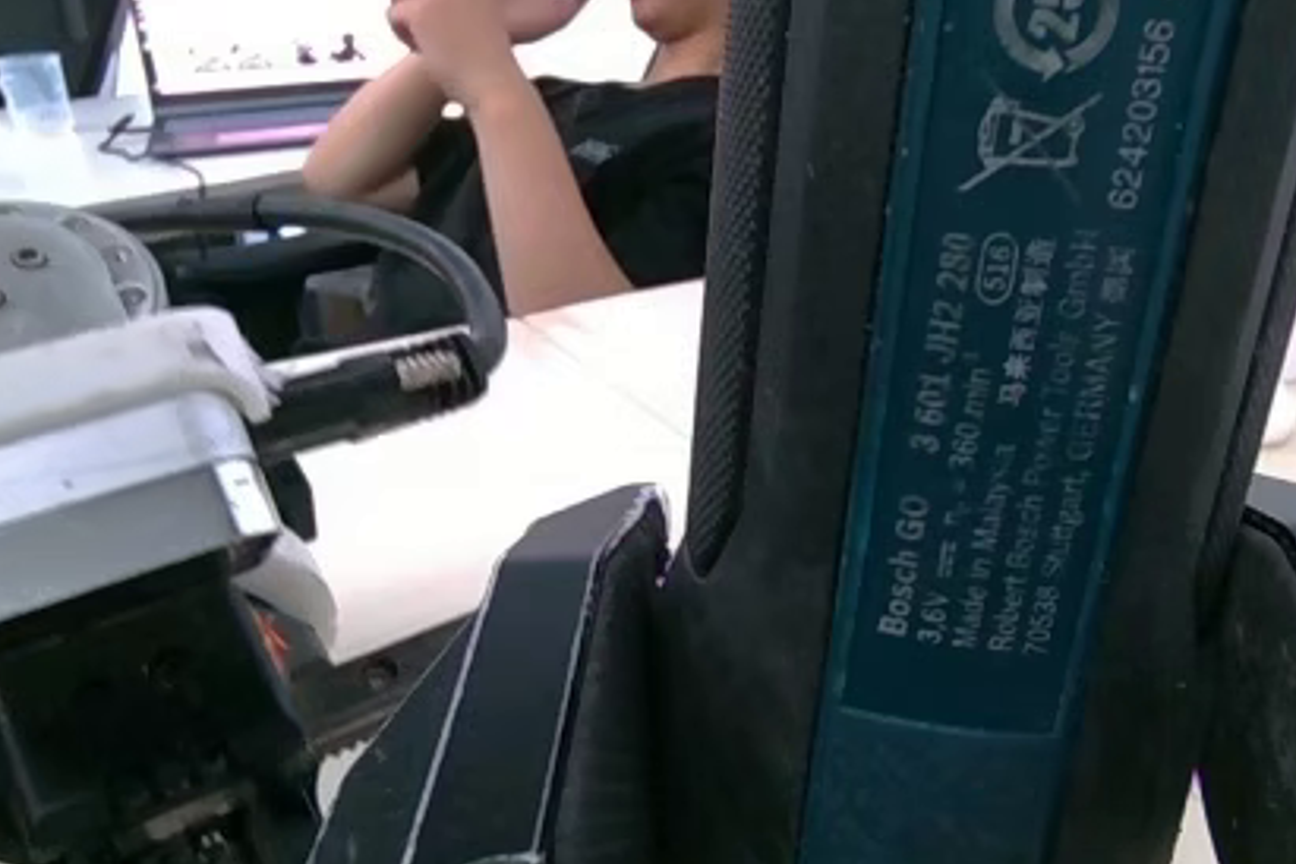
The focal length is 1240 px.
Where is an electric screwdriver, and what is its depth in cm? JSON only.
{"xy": [1029, 130], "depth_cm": 6.2}
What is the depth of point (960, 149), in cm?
6.2
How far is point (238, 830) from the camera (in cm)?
16.5
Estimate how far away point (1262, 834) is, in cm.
7.1
